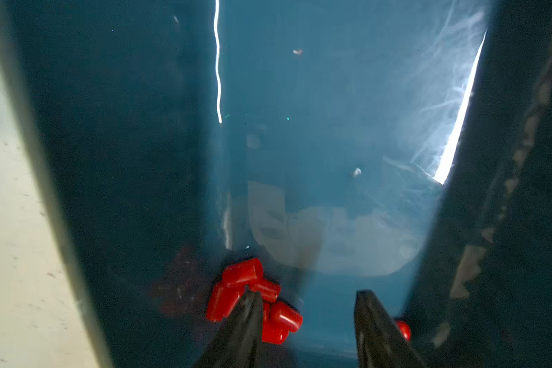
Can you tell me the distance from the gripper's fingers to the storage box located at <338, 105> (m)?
0.079 m away.
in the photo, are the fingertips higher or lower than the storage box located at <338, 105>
In the photo, the fingertips appear lower than the storage box located at <338, 105>.
